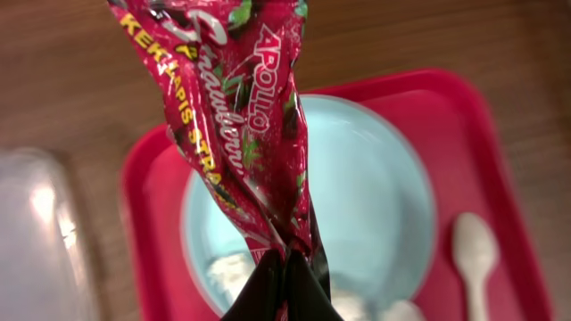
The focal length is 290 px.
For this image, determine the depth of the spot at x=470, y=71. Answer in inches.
roughly 10.3 in
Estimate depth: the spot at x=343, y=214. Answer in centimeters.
roughly 23.3 cm
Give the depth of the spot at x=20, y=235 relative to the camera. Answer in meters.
roughly 0.217 m
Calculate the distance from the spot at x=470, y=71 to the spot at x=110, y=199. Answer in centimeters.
roughly 32.8 cm
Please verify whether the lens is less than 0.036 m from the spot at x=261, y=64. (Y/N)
N
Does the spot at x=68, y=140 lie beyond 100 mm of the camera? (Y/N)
Y
